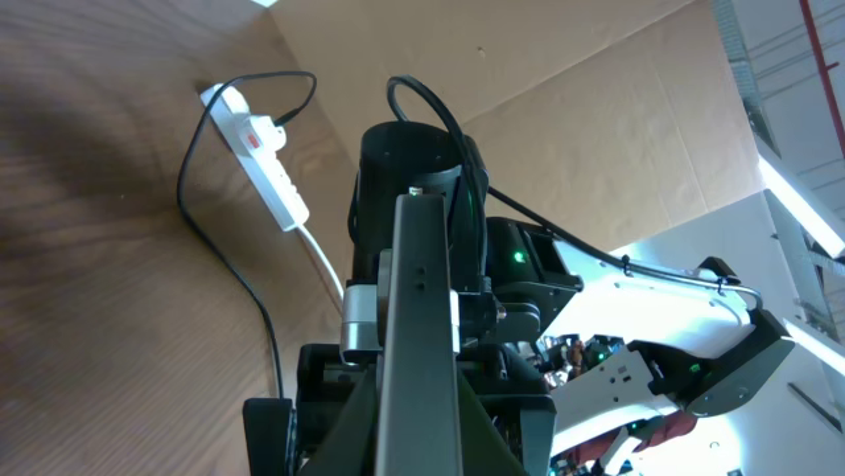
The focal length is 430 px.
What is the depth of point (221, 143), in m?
0.55
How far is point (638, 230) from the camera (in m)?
0.95
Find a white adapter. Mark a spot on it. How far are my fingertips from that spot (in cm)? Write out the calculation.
Where the fingertips would meet: pixel (421, 391), depth ~ 9.5 cm
White adapter: pixel (254, 136), depth ~ 54.3 cm
Forward = object depth - fingertip depth = 54.3 - 9.5 = 44.8 cm
Right of the fingertips ~ -21.7 cm
Down from the fingertips ~ -16.3 cm
Total distance = sqrt(forward**2 + right**2 + down**2) = sqrt(44.8**2 + (-21.7)**2 + (-16.3)**2) = 52.4 cm
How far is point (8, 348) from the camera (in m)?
0.25
